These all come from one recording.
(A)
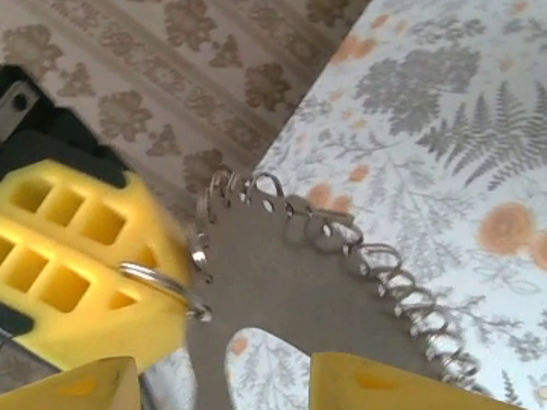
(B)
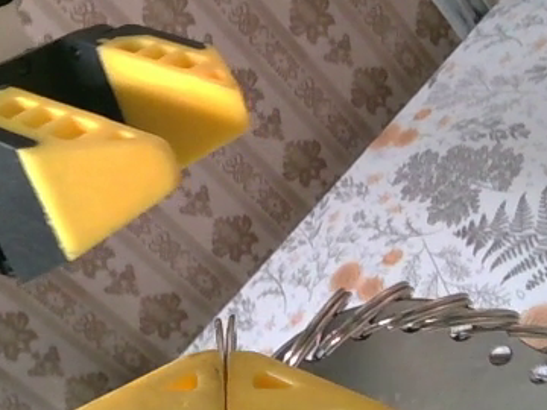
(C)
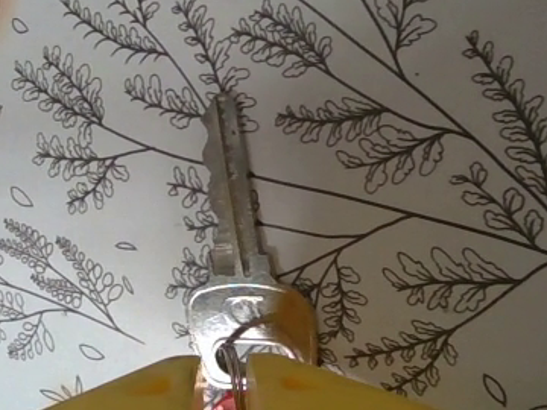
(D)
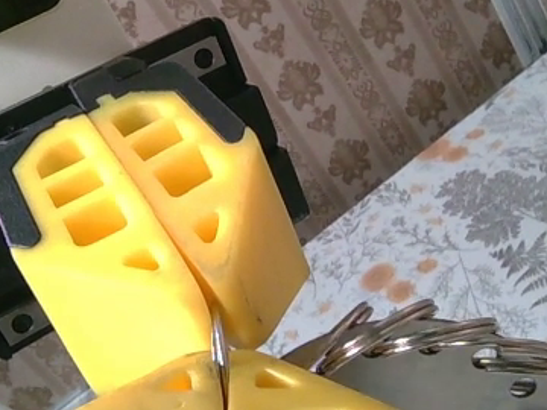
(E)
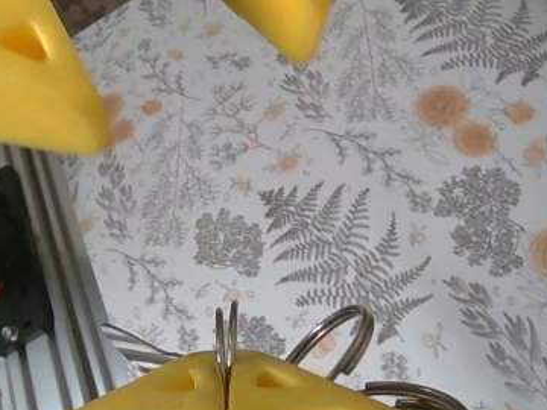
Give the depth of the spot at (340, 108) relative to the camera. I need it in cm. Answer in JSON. {"result_cm": 51.5}
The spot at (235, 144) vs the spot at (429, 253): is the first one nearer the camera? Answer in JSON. {"result": false}
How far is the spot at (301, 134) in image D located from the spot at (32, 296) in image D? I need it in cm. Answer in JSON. {"result_cm": 68.1}
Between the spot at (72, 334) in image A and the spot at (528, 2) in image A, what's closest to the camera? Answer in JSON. {"result": "spot at (72, 334) in image A"}
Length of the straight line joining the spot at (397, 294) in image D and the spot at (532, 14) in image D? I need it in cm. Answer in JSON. {"result_cm": 48.9}
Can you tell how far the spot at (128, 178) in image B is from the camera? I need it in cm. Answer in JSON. {"result_cm": 15.8}
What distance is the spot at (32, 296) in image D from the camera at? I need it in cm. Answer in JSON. {"result_cm": 16.6}
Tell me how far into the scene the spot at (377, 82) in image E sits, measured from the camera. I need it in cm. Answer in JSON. {"result_cm": 51.6}
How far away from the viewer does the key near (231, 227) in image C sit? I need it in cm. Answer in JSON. {"result_cm": 10.5}
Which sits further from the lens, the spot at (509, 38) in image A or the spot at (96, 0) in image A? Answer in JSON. {"result": "spot at (96, 0) in image A"}
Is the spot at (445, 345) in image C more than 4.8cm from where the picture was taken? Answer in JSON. {"result": true}
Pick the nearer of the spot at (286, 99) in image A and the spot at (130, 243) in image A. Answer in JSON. {"result": "spot at (130, 243) in image A"}
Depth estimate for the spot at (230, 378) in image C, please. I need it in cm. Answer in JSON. {"result_cm": 11.0}
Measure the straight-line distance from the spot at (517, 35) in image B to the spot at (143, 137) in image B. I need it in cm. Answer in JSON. {"result_cm": 67.3}
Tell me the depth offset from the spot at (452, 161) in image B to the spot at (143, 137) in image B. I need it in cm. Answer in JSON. {"result_cm": -48.4}
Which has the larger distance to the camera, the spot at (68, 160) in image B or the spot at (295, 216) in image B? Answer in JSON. {"result": "spot at (295, 216) in image B"}
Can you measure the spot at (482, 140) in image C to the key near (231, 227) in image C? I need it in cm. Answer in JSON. {"result_cm": 4.3}
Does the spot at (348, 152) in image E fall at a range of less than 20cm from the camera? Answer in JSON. {"result": false}
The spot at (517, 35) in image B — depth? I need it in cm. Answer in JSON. {"result_cm": 71.8}
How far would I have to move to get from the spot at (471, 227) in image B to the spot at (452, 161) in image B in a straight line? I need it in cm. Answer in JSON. {"result_cm": 10.6}
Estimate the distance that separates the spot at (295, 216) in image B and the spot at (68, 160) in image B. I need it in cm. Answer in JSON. {"result_cm": 69.9}
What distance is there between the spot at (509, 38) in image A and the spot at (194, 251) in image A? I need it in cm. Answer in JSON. {"result_cm": 46.3}
